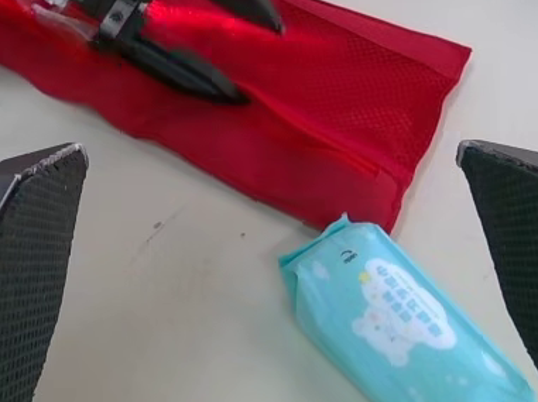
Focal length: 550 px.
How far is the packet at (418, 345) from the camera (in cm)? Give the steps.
Actual size ~ 4.6 cm
Endpoints: (365, 394), (458, 310)
Size in the image = sqrt((458 - 365)**2 + (394 - 310)**2) = 125 px
Distance = focal length * actual size / size in the image = 550 * 4.6 / 125 = 20.2 cm
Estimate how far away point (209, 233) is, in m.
0.241
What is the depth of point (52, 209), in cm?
8.5
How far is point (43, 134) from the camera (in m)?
0.276
